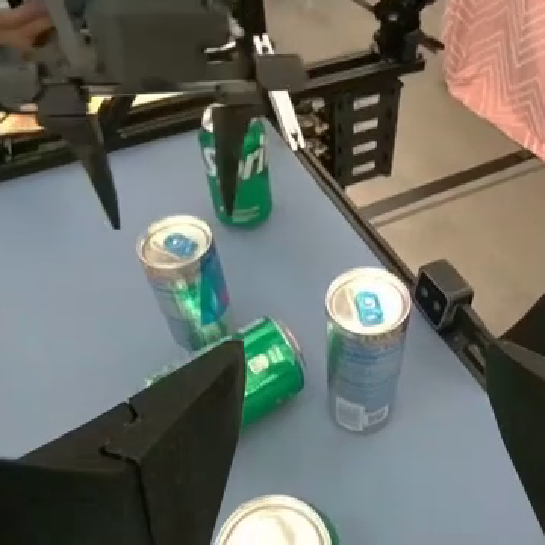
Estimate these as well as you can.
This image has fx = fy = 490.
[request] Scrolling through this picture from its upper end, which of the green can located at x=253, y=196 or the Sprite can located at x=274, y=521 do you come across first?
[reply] the green can
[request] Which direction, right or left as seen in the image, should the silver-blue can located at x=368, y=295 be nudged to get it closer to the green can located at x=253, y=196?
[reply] left
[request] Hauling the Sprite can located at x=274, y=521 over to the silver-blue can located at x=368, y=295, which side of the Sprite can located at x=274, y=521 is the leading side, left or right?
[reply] right
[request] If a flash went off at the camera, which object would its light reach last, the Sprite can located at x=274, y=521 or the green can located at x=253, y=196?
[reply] the green can
